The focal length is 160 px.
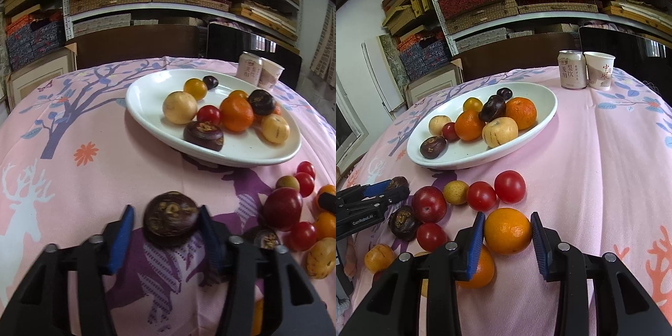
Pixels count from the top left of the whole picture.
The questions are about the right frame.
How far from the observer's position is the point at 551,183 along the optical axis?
154mm

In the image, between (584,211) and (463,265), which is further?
(584,211)

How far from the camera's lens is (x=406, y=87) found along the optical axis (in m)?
1.18

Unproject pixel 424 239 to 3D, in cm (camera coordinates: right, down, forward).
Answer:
(-7.1, 6.3, 11.9)

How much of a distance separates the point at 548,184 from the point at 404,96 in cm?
167.3

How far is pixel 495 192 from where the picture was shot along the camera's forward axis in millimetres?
146

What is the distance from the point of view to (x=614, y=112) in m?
0.20

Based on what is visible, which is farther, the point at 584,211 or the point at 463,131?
the point at 463,131

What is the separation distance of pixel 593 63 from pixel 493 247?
1.202ft

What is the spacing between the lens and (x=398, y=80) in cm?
113.2

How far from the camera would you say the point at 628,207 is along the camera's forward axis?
10.8 cm

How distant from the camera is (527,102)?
0.20m

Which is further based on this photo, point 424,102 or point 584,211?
point 424,102

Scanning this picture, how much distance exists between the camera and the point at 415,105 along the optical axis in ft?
1.91

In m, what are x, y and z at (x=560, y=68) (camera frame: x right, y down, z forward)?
(0.125, -0.229, 0.296)

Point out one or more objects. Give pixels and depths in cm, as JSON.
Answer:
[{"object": "white oval plate", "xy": [456, 161], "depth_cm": 15.8}, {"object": "red plum", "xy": [429, 204], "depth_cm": 13.9}, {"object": "paper cup", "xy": [599, 69], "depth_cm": 24.4}, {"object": "drink can", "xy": [572, 69], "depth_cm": 27.3}]

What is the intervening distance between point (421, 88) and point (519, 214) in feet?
4.86

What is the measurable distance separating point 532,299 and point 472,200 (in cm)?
9.8
